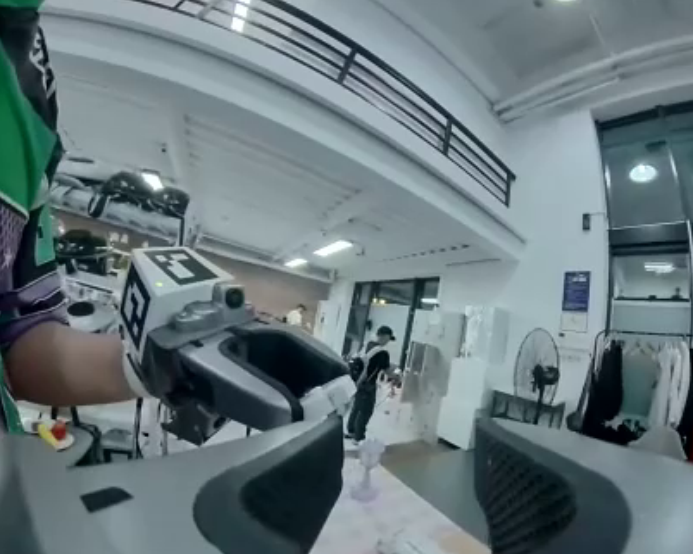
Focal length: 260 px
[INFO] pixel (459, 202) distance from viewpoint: 2.4 metres.
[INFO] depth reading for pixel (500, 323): 2.8 metres.
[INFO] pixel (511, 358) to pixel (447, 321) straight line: 1.0 metres.
